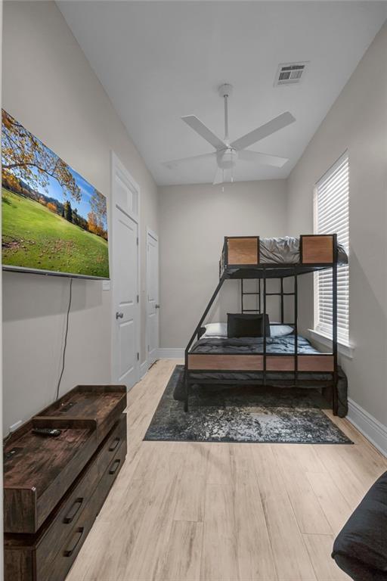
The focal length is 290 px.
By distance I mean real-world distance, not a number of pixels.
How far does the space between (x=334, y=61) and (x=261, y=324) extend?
2.67 metres

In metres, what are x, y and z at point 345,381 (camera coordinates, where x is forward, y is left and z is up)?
(2.53, -1.34, -0.80)

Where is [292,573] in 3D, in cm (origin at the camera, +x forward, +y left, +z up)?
(116, -40, -113)

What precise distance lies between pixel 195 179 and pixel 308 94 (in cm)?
229

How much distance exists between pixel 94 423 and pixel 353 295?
219cm

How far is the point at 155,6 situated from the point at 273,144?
7.01 feet

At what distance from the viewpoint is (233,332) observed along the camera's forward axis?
368 cm

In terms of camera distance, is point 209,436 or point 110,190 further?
point 110,190

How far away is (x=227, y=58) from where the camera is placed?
7.55 feet

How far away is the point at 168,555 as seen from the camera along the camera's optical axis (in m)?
1.23

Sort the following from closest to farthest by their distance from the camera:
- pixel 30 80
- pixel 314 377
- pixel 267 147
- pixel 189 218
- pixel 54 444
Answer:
pixel 54 444
pixel 30 80
pixel 314 377
pixel 267 147
pixel 189 218

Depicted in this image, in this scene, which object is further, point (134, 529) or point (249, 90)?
point (249, 90)

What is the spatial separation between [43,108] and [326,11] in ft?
6.45

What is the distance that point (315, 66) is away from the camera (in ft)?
7.80

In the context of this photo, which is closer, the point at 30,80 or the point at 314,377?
the point at 30,80

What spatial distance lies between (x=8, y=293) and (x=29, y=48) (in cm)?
136

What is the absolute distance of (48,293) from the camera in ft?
5.56

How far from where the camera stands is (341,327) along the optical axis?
2.80 m

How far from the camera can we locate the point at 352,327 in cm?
245

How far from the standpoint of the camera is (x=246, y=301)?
4.77 m

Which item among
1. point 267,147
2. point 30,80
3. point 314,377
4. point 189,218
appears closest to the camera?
point 30,80

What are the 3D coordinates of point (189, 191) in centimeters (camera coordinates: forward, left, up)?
(498, 7, 171)

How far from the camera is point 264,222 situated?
4.87 metres
